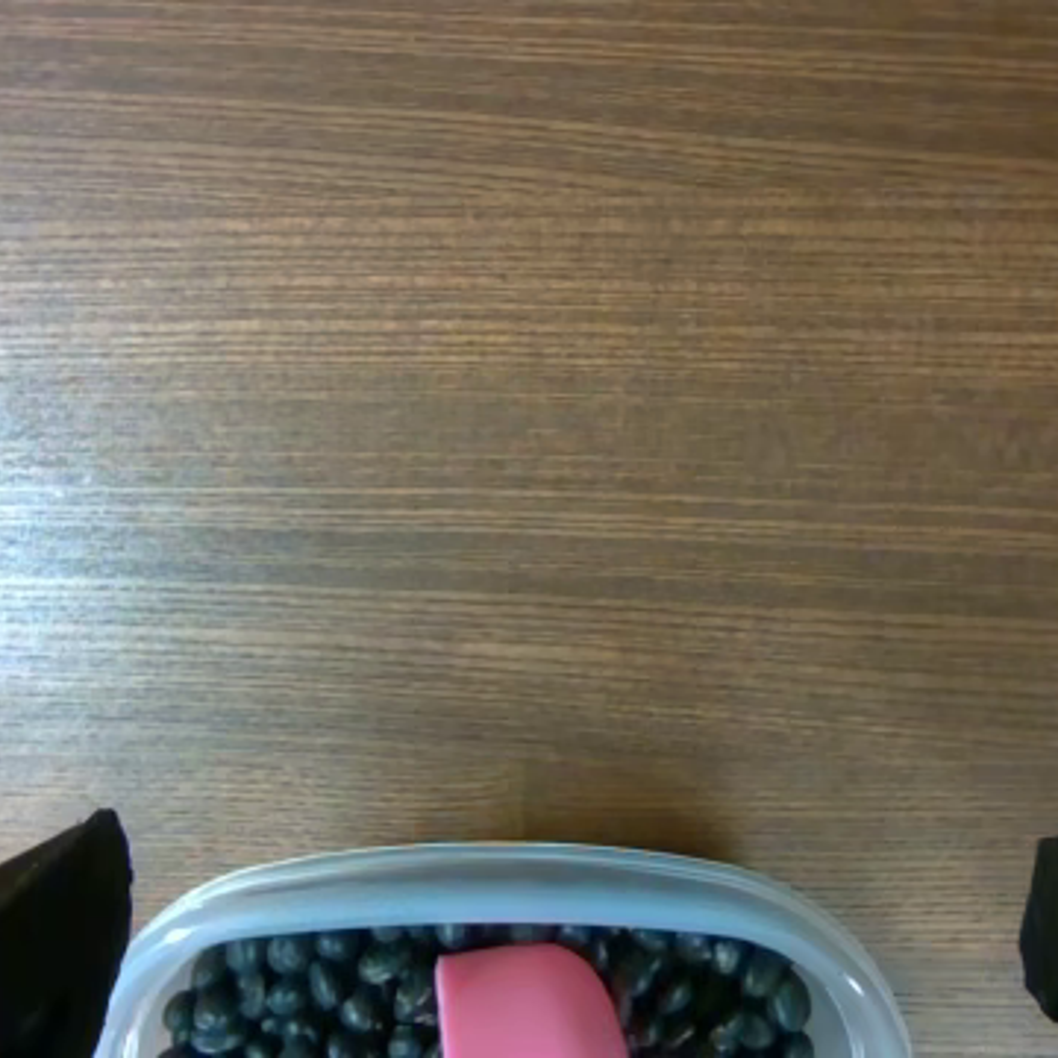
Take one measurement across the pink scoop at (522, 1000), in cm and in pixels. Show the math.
Real size ≈ 3.4 cm
Edges: (439, 1000), (609, 1000)
Size in pixels = 609 − 439 = 170 px
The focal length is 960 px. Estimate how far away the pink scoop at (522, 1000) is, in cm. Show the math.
Depth = focal length × real size / size in pixels = 960 × 3.4 / 170 = 19.2 cm
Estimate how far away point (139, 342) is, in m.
0.252
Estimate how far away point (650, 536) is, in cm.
24.8
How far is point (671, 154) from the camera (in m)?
0.248
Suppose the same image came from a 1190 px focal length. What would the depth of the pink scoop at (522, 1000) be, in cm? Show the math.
Depth = focal length × real size / size in pixels = 1190 × 3.4 / 170 = 23.8 cm
